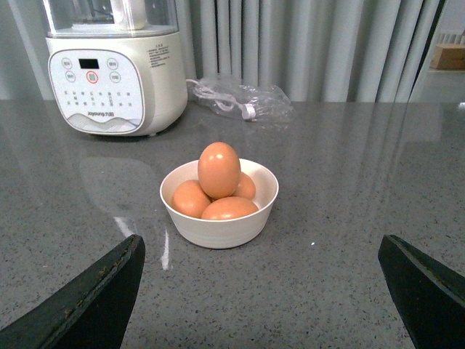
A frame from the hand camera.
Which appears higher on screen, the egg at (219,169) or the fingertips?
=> The egg at (219,169)
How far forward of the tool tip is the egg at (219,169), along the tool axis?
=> 16.5 centimetres
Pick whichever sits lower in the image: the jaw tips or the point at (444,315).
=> The point at (444,315)
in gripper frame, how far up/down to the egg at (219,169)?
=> Down: 6.0 centimetres
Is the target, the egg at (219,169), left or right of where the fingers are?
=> Left
